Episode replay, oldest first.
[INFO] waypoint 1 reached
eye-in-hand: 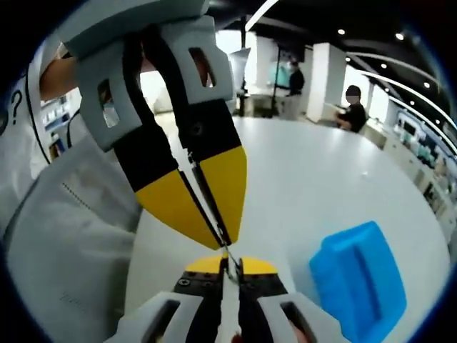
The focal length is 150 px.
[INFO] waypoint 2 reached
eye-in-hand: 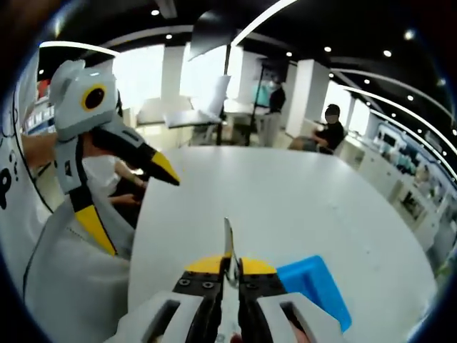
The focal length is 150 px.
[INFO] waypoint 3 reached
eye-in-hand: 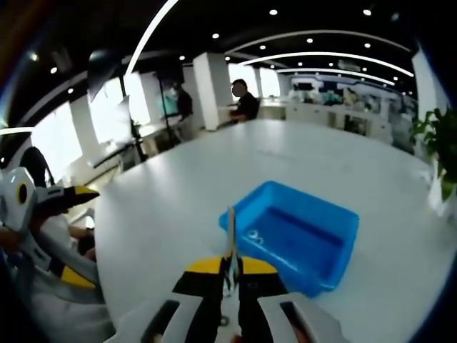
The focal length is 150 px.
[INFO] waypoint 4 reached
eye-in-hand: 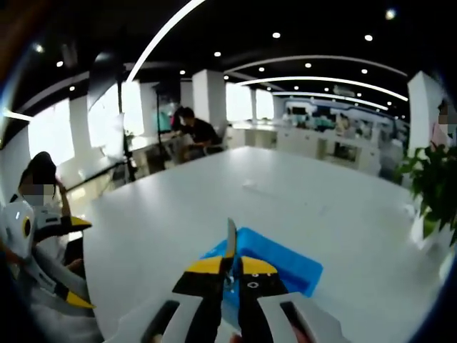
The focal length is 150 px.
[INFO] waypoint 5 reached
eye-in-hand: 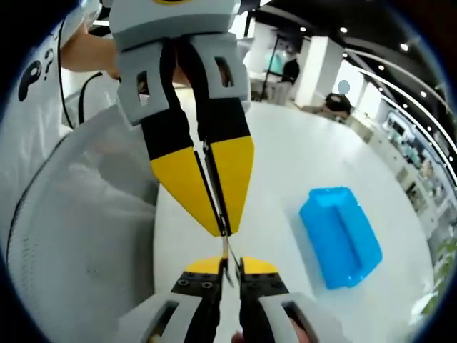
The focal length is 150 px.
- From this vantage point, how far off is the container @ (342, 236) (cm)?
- 21.9 cm
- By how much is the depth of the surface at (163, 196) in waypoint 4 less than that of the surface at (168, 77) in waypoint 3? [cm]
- 80.3 cm
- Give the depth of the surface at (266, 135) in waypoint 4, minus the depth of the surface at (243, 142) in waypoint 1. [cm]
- 288.4 cm
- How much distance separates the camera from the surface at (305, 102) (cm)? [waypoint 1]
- 344.4 cm
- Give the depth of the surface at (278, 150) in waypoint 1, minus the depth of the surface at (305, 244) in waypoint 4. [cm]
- 11.9 cm
